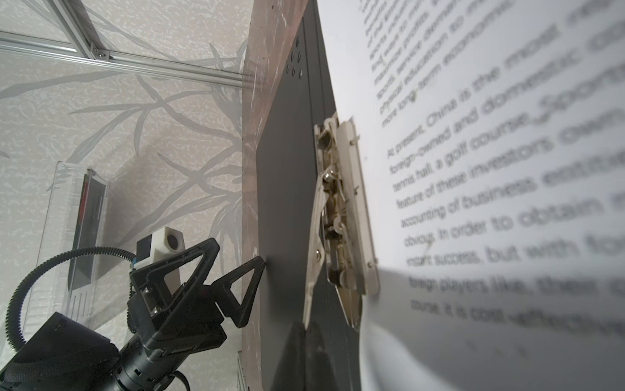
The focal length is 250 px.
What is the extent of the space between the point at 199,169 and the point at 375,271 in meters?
0.697

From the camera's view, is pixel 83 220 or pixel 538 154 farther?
pixel 83 220

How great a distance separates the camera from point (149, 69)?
2.204 ft

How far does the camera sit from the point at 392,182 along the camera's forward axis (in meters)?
0.088

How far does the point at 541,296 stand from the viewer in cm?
5.0

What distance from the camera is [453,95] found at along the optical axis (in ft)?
0.209

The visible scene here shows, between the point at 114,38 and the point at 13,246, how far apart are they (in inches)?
20.13

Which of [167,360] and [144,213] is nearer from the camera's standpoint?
[167,360]

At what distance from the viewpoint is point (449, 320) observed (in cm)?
6.7

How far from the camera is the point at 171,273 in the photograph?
253 millimetres

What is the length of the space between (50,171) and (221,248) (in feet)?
1.452

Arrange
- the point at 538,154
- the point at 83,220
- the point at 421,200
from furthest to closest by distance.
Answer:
the point at 83,220
the point at 421,200
the point at 538,154

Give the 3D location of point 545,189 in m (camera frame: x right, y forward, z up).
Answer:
(0.043, 0.048, 0.001)

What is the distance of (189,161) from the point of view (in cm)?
68.7

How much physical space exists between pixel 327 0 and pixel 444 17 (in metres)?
0.103

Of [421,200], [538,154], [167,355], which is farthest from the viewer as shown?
[167,355]

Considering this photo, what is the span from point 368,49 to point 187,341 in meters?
0.262

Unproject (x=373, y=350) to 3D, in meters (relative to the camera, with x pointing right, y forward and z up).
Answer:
(0.024, 0.099, -0.057)

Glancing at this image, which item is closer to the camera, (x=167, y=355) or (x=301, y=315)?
(x=301, y=315)

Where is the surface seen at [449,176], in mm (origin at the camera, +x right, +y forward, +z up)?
(35, 65, 5)

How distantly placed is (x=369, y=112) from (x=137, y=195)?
0.713 metres

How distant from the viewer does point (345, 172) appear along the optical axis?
0.114 metres

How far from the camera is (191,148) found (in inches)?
27.37
